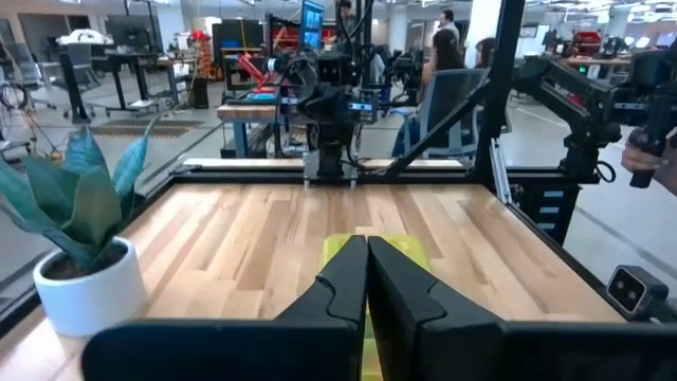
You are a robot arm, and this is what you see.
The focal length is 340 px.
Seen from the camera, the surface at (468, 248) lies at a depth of 0.553 m.
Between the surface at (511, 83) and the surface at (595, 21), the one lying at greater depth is the surface at (595, 21).
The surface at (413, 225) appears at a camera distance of 0.621 m.
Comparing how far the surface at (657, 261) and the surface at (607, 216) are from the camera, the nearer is the surface at (657, 261).
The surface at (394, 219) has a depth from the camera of 0.643 m.
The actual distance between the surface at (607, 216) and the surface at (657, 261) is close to 0.608 m.
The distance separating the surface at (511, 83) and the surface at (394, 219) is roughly 0.392 m.
